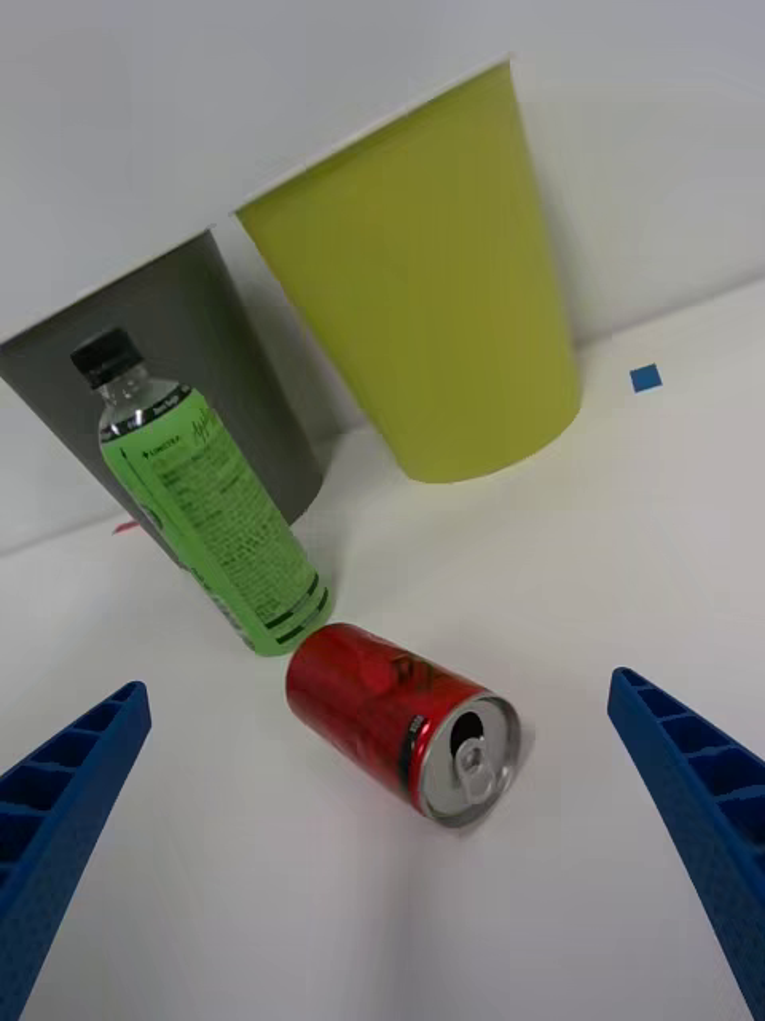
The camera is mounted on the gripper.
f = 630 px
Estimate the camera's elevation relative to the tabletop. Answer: 223 millimeters
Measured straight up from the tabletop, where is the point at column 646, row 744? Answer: 105 millimeters
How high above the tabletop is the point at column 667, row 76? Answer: 172 millimeters
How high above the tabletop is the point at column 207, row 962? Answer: 0 millimeters
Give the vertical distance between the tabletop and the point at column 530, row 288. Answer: 107 millimeters
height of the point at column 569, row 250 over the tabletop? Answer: 85 millimeters
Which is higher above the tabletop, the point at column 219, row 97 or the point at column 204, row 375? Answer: the point at column 219, row 97
